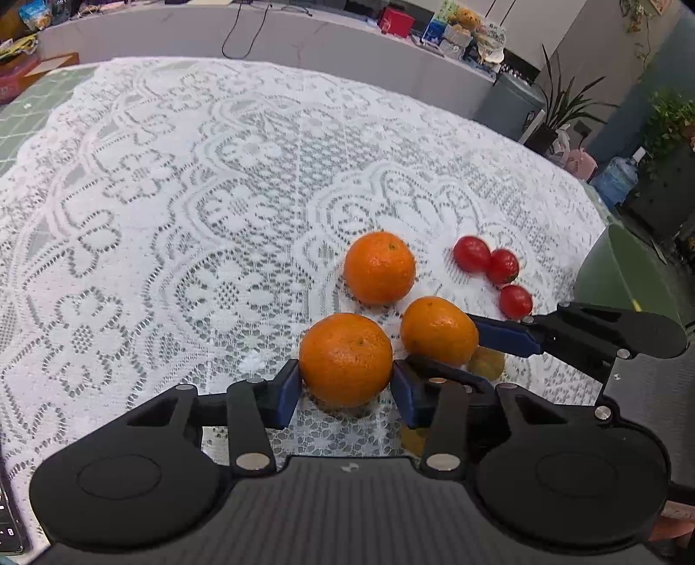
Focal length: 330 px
Query: Report the depth difference of the spot at pixel (441, 26) with respect to the spot at pixel (511, 279). Answer in metres.
Result: 0.934 metres
Query: What is the distance between the camera and the table located at (182, 183)? Answer in metres.
Result: 0.219 metres
Query: distance camera the spot at pixel (296, 19)
Answer in metres.
Result: 0.994 metres
